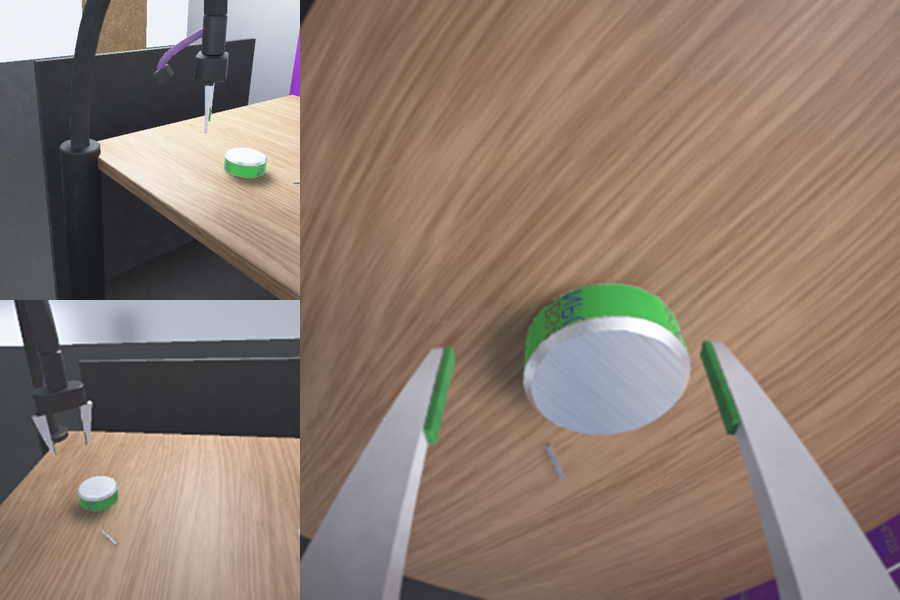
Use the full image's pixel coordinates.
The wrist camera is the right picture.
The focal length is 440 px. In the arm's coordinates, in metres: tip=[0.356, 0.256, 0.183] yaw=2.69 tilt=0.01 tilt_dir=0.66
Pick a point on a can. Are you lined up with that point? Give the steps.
Can: pixel (606, 359)
Spot straight below the gripper: (569, 207)
Error right in the picture ≈ 0.016 m
Error up in the picture ≈ -0.060 m
Picture right, in the arm's axes = (cos(yaw), sin(yaw)) = (cos(2.69), sin(2.69)) = (-0.900, 0.436)
Picture up, in the arm's axes = (-sin(yaw), cos(yaw)) = (-0.436, -0.900)
Move = error right × picture right + error up × picture up = 0.016 × (-0.900, 0.436) + (-0.060) × (-0.436, -0.900) = (0.012, 0.061) m
Target = tip + move = (0.356, 0.256) + (0.012, 0.061) = (0.368, 0.317) m
Length of the move = √(0.012² + 0.061²) = 0.062 m
Lined up (within 0.02 m)? 0.062 ≥ 0.02, so no
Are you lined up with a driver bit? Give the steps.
Driver bit: pixel (553, 460)
Spot straight below the gripper: (569, 207)
Error right in the picture ≈ -0.011 m
Error up in the picture ≈ -0.192 m
Picture right, in the arm's axes = (cos(yaw), sin(yaw)) = (cos(2.69), sin(2.69)) = (-0.900, 0.436)
Picture up, in the arm's axes = (-sin(yaw), cos(yaw)) = (-0.436, -0.900)
Move = error right × picture right + error up × picture up = -0.011 × (-0.900, 0.436) + (-0.192) × (-0.436, -0.900) = (0.094, 0.168) m
Target = tip + move = (0.356, 0.256) + (0.094, 0.168) = (0.450, 0.424) m
Length of the move = √(0.094² + 0.168²) = 0.193 m
Lined up (within 0.02 m)? 0.193 ≥ 0.02, so no
